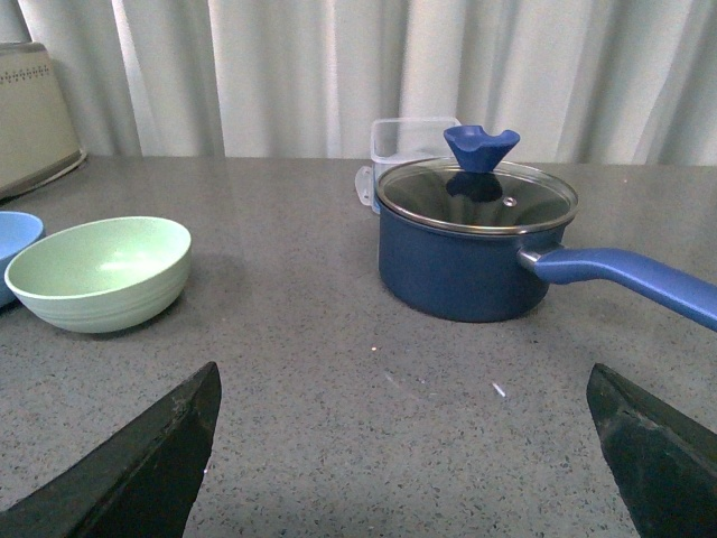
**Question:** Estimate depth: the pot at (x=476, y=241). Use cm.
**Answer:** 32.7 centimetres

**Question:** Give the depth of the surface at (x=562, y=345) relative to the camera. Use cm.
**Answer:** 34.9 centimetres

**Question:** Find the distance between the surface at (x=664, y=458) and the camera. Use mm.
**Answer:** 78 millimetres

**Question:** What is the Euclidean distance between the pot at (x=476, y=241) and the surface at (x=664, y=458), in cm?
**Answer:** 25.7 centimetres

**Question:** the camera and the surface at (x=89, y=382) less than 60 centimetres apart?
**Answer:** yep

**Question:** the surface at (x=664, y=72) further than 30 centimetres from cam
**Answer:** yep

